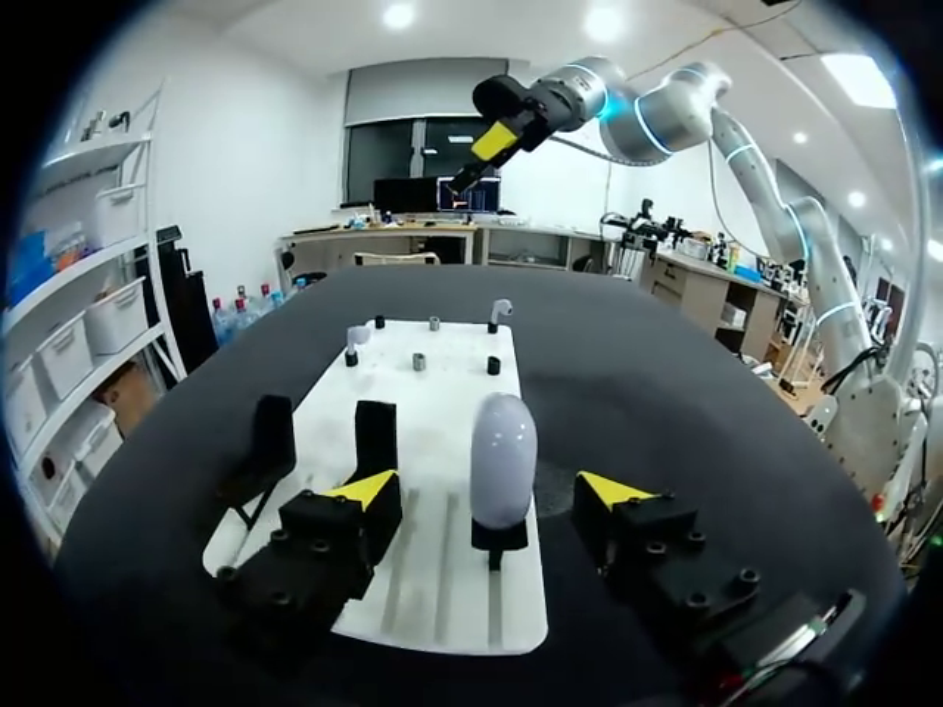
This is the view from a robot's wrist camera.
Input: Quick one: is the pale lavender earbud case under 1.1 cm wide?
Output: No
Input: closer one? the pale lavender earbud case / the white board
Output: The pale lavender earbud case
